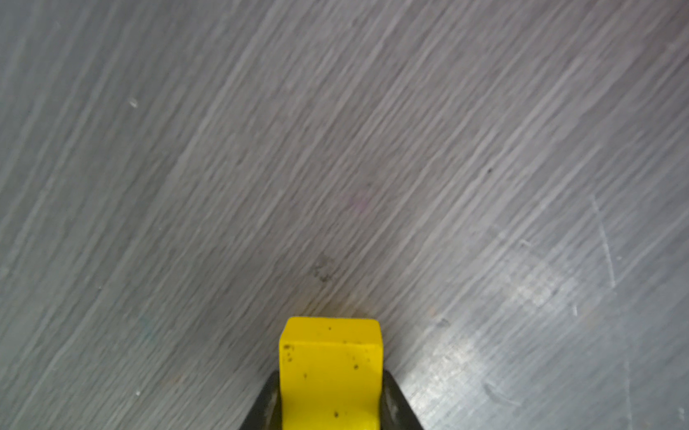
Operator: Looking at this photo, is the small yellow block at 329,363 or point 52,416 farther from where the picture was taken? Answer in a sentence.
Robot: Point 52,416 is more distant.
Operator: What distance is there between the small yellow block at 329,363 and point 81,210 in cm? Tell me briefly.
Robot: Approximately 9.7 cm.
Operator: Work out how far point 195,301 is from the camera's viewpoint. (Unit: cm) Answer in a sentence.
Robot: I'd say 9.5 cm.
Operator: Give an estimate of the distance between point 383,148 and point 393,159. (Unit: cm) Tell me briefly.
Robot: About 0.4 cm.
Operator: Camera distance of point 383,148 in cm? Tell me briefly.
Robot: Depth: 8.5 cm.
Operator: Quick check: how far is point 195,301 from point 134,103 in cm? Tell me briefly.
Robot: About 6.4 cm, straight-line.
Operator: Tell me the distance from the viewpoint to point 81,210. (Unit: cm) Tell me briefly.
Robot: Close to 9.3 cm.
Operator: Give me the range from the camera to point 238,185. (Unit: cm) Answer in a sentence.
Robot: The camera is 8.9 cm from point 238,185.
